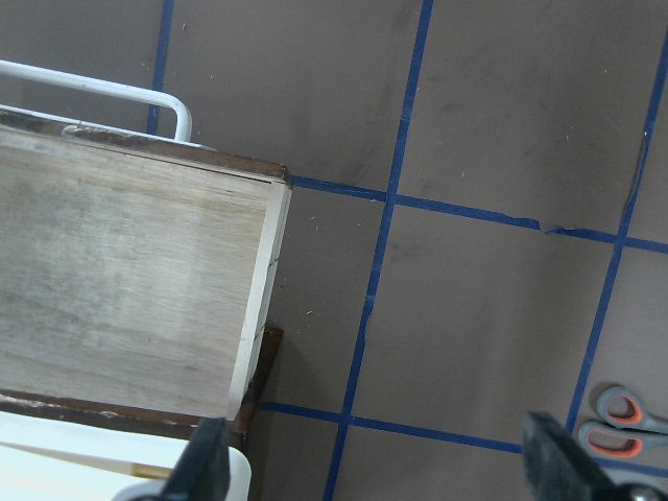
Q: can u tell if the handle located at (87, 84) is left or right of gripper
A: left
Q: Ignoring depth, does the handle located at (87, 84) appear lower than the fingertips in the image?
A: nope
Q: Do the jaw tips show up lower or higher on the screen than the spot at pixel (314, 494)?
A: higher
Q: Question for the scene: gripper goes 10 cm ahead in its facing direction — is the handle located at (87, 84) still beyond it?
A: yep
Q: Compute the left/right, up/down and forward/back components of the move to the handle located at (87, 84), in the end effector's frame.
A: 18.3 cm to the left; 15.3 cm up; 18.3 cm forward
